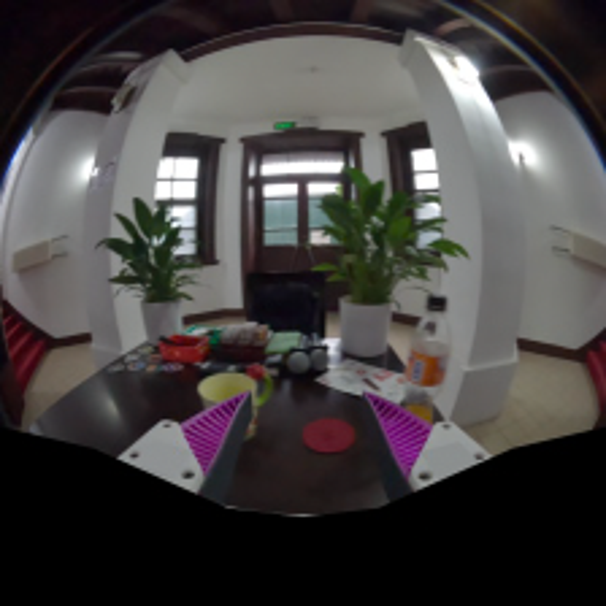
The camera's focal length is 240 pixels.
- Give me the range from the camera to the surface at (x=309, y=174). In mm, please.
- 4186 mm
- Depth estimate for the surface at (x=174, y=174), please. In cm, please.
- 340.8 cm
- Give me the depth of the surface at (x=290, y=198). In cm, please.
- 434.8 cm
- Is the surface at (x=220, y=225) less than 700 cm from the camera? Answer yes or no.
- yes
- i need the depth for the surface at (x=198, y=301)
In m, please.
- 4.055 m
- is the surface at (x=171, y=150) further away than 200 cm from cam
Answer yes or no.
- yes
